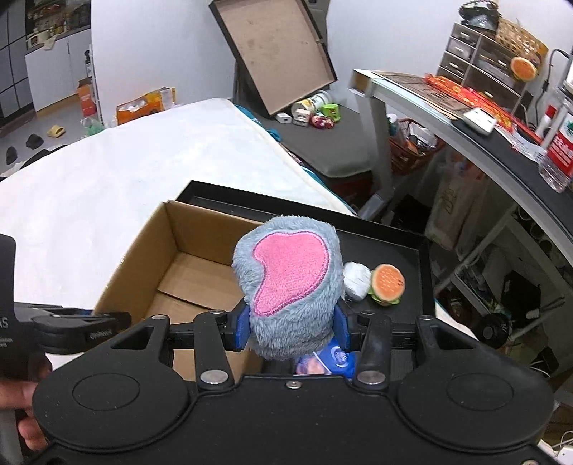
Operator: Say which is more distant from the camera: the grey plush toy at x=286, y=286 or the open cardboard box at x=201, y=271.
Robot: the open cardboard box
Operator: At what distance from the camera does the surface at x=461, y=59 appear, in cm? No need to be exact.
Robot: approx. 43 cm
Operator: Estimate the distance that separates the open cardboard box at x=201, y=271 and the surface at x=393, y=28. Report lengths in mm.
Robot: approx. 931 mm
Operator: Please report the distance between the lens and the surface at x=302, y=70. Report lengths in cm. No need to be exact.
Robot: approx. 77 cm
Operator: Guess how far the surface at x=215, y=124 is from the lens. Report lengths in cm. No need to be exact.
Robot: approx. 62 cm
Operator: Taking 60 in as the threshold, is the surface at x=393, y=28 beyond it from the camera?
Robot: no
